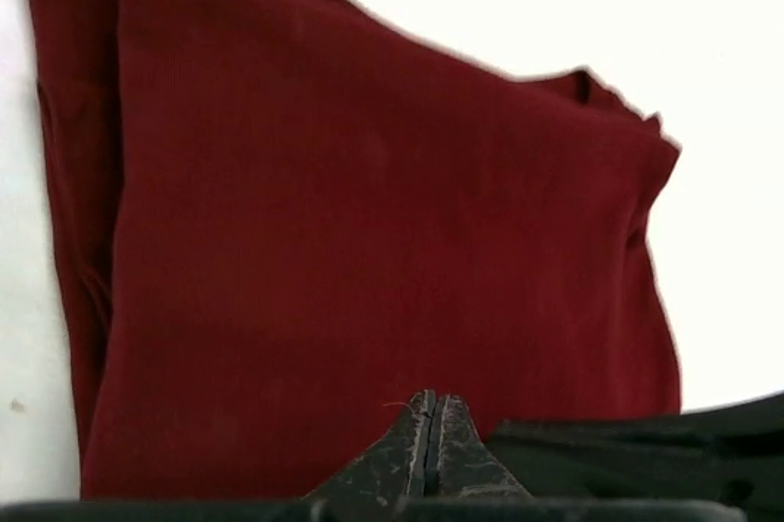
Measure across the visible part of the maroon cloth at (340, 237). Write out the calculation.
True span: about 23.0 cm
Opposite edges: (55, 241), (645, 234)
Span in the image = sqrt((645 - 55)^2 + (241 - 234)^2) = 590 px
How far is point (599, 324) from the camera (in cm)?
24.1
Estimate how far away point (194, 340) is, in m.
0.16
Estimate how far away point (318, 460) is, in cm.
17.8
